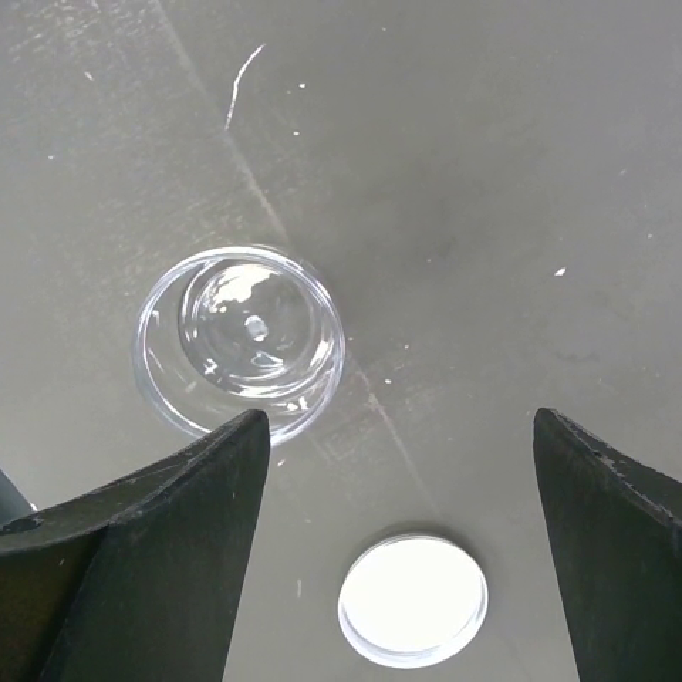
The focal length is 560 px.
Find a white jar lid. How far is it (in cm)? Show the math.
Position in the image: (412, 597)
Edges: (338, 601), (486, 601)
Span in pixels = 486 − 338 = 148 px
True span ≈ 8.7 cm
Depth = focal length × true span ÷ span in pixels = 560 × 8.7 ÷ 148 = 32.9 cm
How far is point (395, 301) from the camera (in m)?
0.285
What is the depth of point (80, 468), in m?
0.284
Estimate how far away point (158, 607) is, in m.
0.083
